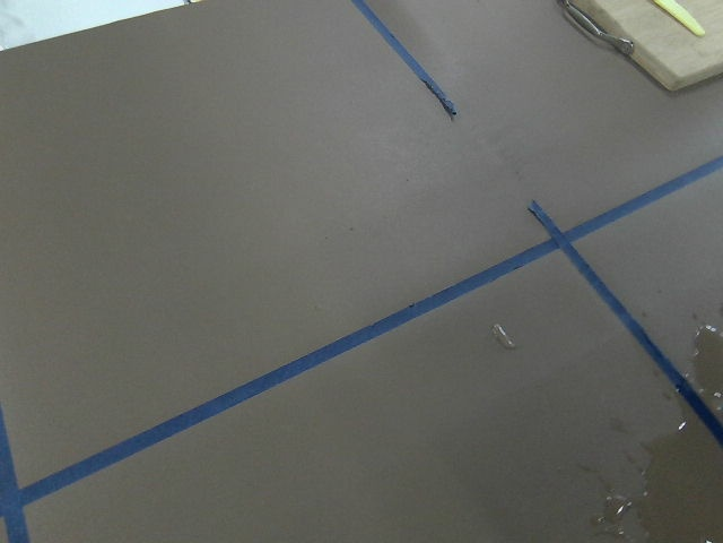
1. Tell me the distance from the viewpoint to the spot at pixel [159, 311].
0.359 metres
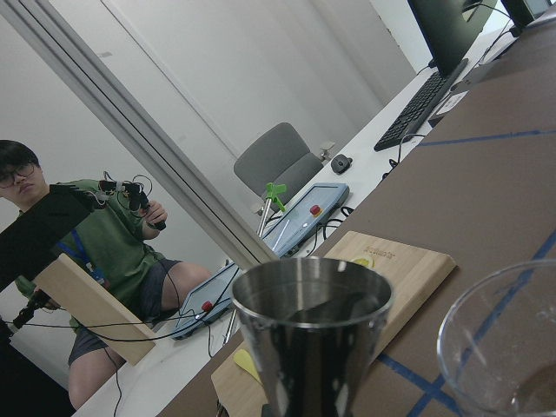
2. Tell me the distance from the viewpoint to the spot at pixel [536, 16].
0.962 metres
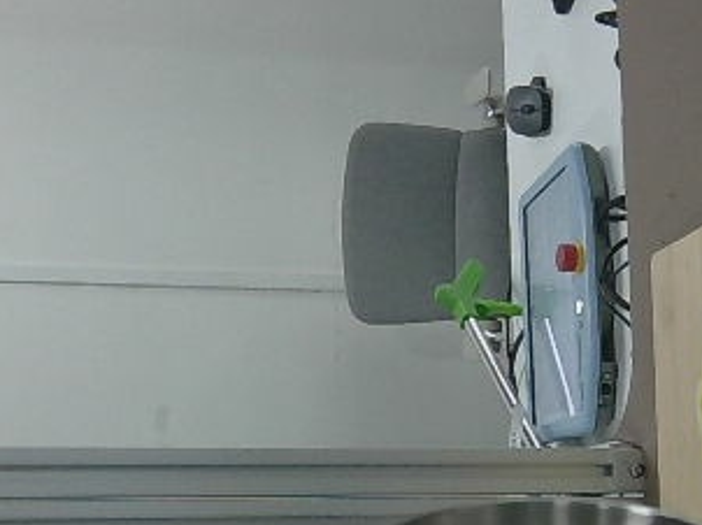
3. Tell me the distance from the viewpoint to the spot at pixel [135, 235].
2.664 metres
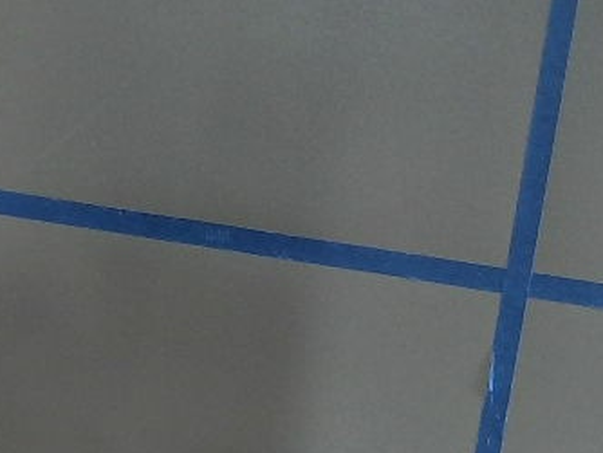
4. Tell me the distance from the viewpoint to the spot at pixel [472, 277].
0.334 metres
